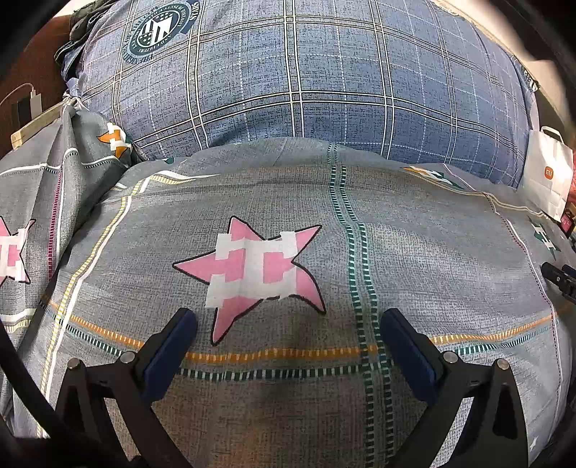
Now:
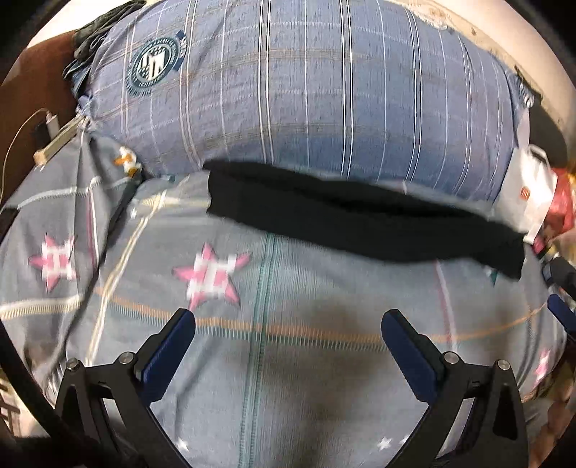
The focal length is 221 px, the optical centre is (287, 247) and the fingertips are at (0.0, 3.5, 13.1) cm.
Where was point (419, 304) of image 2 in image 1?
[526, 286]
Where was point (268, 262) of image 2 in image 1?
[352, 236]
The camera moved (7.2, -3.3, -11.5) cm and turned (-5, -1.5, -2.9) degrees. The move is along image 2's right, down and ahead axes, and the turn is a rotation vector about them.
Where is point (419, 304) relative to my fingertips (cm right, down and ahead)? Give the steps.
In image 1: (526, 286)
Lens distortion: too large to triangulate
Estimated depth: about 22.9 cm
Right of the camera: about 16.2 cm
Down from the camera: about 7.0 cm
Offset = (right, down, depth) - fingertips = (16.2, 7.0, 22.9) - (0.0, 3.5, 13.1) = (16.2, 3.5, 9.8) cm
Is that point where the fingertips would close? no
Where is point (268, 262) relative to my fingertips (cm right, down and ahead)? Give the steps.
In image 1: (352, 236)
Lens distortion: small
With the camera's turn undone = (352, 236) rotated by (5, 1.5, 2.9) degrees = (360, 220)
Disparity in x = 360 - 268 = 92 px
Pixels from centre = 360 - 287 = 73 px
Depth = (focal length * move right - pixels from centre * move ahead) / disparity = (221 * 7.2 - 73 * (-11.5)) / 92 = (1591.2 - (-839.5)) / 92 = 2430.7 / 92 = 26.4 cm
Right of the camera = (x - centre x) * depth / focal length = (268 - 287) * 26.4 / 221 = -2.3 cm
Down from the camera = (y - centre y) * depth / focal length = (262 - 247) * 26.4 / 221 = 1.8 cm
Offset = (right, down, depth) - fingertips = (-2.3, 1.8, 26.4) - (0.0, 3.5, 13.1) = (-2.3, -1.7, 13.3) cm
Is that point where the fingertips would close? no
